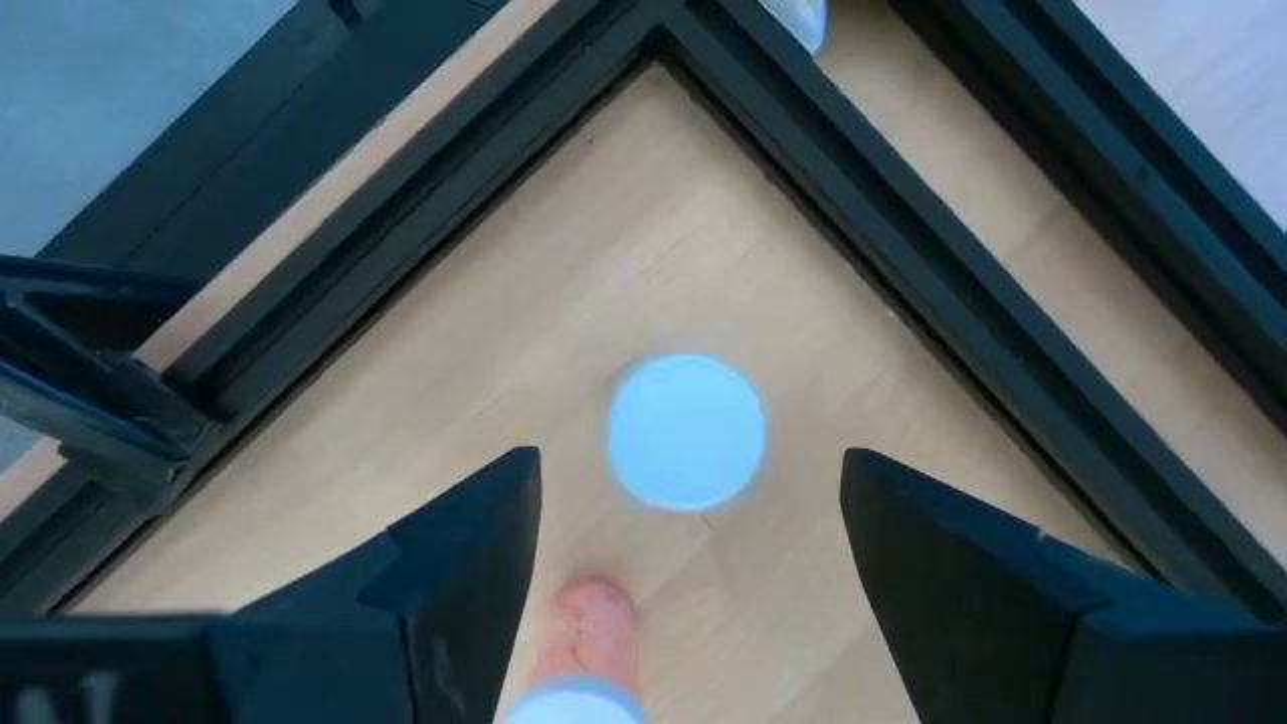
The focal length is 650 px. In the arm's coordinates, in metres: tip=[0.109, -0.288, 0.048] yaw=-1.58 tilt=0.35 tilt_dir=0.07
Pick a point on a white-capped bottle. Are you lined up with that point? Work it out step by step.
White-capped bottle: at (686, 431)
Going straight down, the gripper lands at: (706, 472)
Offset right in the picture ≈ -0.003 m
Offset up in the picture ≈ 0.008 m
Picture right, in the arm's axes = (cos(yaw), sin(yaw)) = (cos(-1.58), sin(-1.58)) = (-0.009, -1.000)
Picture up, in the arm's axes = (-sin(yaw), cos(yaw)) = (1.000, -0.009)
Move = offset right × picture right + offset up × picture up = -0.003 × (-0.009, -1.000) + 0.008 × (1.000, -0.009) = (0.008, 0.003) m
Target = tip + move = (0.109, -0.288) + (0.008, 0.003) = (0.117, -0.285) m
Length of the move = √(0.008² + 0.003²) = 0.009 m
Lined up (within 0.02 m)? 0.009 < 0.02, so yes
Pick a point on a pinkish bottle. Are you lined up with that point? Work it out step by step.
Pinkish bottle: at (584, 648)
Going straight down, the gripper lands at: (706, 472)
Offset right in the picture ≈ -0.026 m
Offset up in the picture ≈ -0.048 m
Picture right, in the arm's axes = (cos(yaw), sin(yaw)) = (cos(-1.58), sin(-1.58)) = (-0.009, -1.000)
Picture up, in the arm's axes = (-sin(yaw), cos(yaw)) = (1.000, -0.009)
Move = offset right × picture right + offset up × picture up = -0.026 × (-0.009, -1.000) + (-0.048) × (1.000, -0.009) = (-0.048, 0.026) m
Target = tip + move = (0.109, -0.288) + (-0.048, 0.026) = (0.061, -0.262) m
Length of the move = √((-0.048)² + 0.026²) = 0.055 m
Lined up (within 0.02 m)? 0.055 ≥ 0.02, so no
